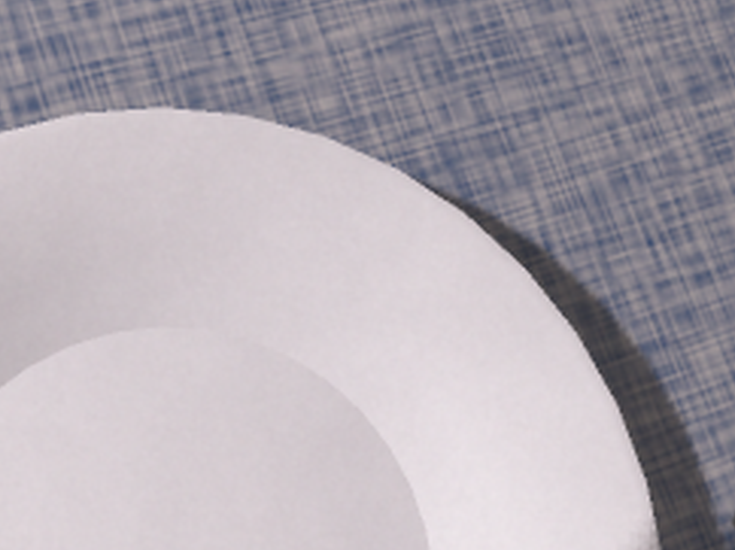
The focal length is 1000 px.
Is the spot at (x=584, y=235) more than 30 centimetres from where the picture was taken? Answer in JSON.
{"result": false}
Report the depth value at the plate @ (x=208, y=545). (in cm) Roughly is fine. Answer in JSON.
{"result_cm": 21}
How far is the spot at (x=16, y=548) away from the plate @ (x=208, y=545), in cm? Roughly is fine. Answer in JSON.
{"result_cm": 4}
I'd like to know the distance between the spot at (x=423, y=250) and the spot at (x=390, y=384). (in cm) Roughly is fine. Answer in JSON.
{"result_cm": 3}
